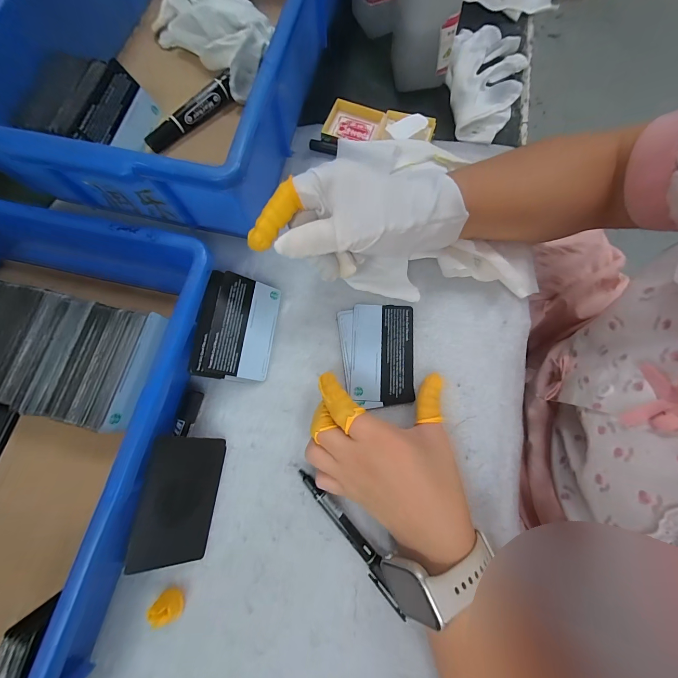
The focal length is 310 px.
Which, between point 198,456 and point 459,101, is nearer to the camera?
point 198,456

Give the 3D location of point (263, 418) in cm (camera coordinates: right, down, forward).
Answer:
(-6.5, 6.8, 26.4)

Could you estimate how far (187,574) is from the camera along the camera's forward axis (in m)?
0.235

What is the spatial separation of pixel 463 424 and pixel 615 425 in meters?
0.100

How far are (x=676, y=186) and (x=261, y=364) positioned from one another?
0.332m

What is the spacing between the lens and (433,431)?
0.738 ft

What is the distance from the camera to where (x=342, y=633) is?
22.7 cm

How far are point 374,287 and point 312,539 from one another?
0.215 meters

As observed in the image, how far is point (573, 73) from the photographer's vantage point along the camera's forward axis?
1.266 m

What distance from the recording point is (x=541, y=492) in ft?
1.071

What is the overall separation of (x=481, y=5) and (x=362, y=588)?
0.590 m

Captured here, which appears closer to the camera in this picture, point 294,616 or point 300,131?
point 294,616

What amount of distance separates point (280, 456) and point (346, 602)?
0.383ft

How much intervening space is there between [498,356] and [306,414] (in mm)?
176

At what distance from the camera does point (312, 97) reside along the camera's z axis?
34.3cm

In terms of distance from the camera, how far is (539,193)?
243mm

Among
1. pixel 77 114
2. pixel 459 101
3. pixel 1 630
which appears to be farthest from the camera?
pixel 459 101

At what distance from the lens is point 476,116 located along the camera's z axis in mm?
307

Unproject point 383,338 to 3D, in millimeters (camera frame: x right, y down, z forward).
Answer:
(40, 0, 276)

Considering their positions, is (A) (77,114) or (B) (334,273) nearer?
(B) (334,273)

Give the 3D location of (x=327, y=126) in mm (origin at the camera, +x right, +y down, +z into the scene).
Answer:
(-12, -225, 325)

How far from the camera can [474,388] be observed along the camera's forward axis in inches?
10.42

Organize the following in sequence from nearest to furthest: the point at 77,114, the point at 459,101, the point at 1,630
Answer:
the point at 1,630
the point at 77,114
the point at 459,101
